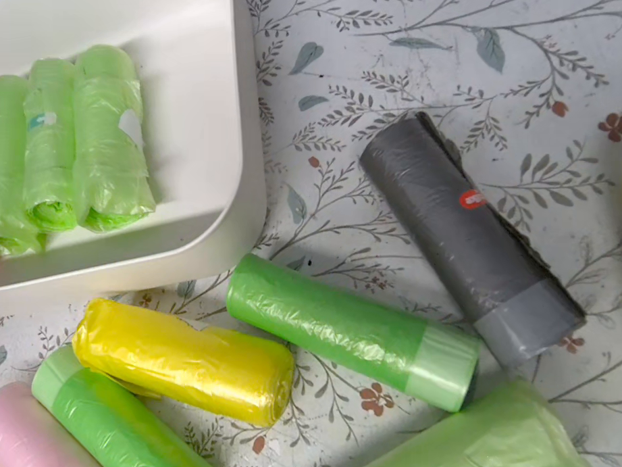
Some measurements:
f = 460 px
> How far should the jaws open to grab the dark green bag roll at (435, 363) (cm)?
To fit around the dark green bag roll at (435, 363), the fingers should spread 3.9 centimeters.
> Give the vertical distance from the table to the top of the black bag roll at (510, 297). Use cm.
The top of the black bag roll at (510, 297) is 4.2 centimeters above the table.
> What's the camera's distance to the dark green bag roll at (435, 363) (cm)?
The depth of the dark green bag roll at (435, 363) is 24.1 centimeters.
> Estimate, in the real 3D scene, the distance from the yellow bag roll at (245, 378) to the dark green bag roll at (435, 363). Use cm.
The Euclidean distance from the yellow bag roll at (245, 378) to the dark green bag roll at (435, 363) measures 10.5 centimeters.
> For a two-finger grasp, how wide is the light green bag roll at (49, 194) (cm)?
Measured across, the light green bag roll at (49, 194) comes to 4.0 centimeters.
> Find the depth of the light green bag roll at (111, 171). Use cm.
In camera coordinates, the light green bag roll at (111, 171) has a depth of 33.5 centimeters.
